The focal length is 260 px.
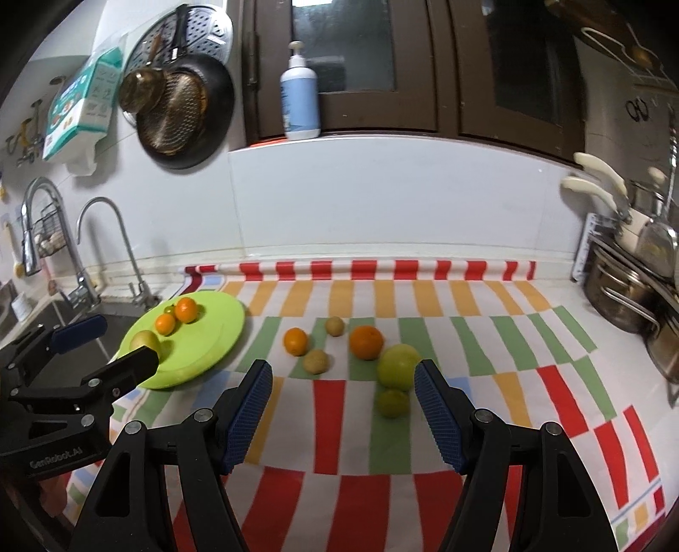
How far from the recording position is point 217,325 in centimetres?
36.1

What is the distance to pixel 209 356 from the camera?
298mm

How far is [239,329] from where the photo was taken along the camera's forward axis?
0.332 metres

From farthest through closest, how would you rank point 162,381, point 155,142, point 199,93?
1. point 155,142
2. point 199,93
3. point 162,381

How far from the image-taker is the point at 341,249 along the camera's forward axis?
18.31 inches

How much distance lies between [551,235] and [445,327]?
34.5 centimetres

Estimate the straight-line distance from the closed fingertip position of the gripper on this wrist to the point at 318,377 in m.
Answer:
0.169

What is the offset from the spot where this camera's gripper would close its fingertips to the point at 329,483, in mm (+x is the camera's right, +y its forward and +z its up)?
(-12, 50, -125)

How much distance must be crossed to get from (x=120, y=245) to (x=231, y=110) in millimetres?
454

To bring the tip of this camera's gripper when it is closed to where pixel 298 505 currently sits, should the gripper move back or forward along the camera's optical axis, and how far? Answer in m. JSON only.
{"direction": "forward", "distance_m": 0.030}

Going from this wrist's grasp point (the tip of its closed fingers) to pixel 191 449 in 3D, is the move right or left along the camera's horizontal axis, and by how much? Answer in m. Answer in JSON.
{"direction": "left", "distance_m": 0.044}

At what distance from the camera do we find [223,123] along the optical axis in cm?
33.7

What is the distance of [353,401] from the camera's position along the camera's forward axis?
25.5 centimetres

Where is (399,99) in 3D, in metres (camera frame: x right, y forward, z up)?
(0.101, 0.374, 0.351)

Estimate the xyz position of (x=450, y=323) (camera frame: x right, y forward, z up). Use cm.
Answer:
(15.5, 35.4, -4.5)

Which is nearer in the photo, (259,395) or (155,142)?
(259,395)

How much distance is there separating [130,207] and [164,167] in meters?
0.159

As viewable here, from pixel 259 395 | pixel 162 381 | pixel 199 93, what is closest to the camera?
pixel 259 395

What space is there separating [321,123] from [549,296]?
1.733 feet

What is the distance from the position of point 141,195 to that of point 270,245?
1.098 feet

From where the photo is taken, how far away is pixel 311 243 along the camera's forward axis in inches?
18.35

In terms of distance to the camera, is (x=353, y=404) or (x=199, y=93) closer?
(x=353, y=404)

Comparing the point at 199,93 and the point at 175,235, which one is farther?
the point at 175,235

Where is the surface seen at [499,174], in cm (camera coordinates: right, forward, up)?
(27.5, 36.8, 20.8)

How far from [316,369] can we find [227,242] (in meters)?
0.331

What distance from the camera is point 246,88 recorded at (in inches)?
14.15

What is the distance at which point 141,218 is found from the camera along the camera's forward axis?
44.6 cm
